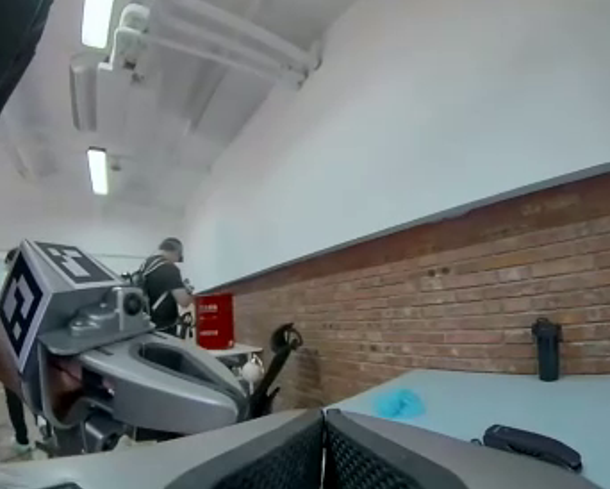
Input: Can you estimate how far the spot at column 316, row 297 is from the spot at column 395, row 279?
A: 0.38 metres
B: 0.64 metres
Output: B: 0.64 metres
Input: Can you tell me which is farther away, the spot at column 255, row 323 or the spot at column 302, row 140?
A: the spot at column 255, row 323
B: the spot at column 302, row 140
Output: A: the spot at column 255, row 323
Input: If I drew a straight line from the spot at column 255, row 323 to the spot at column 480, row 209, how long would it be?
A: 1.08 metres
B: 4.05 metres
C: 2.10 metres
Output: C: 2.10 metres
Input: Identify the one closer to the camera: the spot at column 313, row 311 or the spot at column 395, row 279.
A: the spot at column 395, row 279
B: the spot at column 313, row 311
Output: A: the spot at column 395, row 279
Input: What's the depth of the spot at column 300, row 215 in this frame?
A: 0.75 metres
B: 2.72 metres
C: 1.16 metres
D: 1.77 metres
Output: D: 1.77 metres
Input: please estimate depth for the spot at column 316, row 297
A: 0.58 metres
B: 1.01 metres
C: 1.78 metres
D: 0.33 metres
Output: C: 1.78 metres
